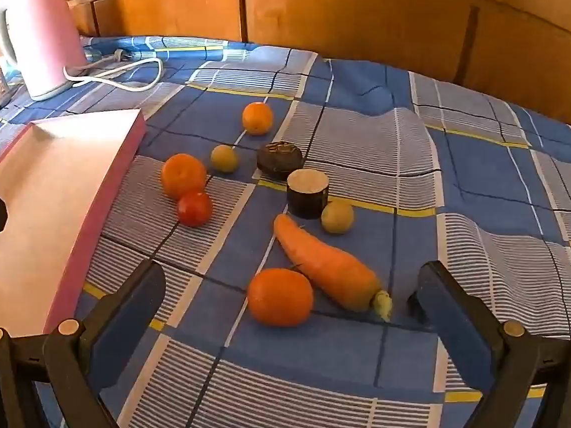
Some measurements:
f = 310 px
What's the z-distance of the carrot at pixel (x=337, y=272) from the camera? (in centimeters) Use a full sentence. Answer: Measured from the camera, the carrot at pixel (x=337, y=272) is 18.5 cm away.
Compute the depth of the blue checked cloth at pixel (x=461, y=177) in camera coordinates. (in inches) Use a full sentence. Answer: The blue checked cloth at pixel (x=461, y=177) has a depth from the camera of 11.6 in.
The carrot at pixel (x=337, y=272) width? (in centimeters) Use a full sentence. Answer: From the image, the width of the carrot at pixel (x=337, y=272) is estimated at 2.9 cm.
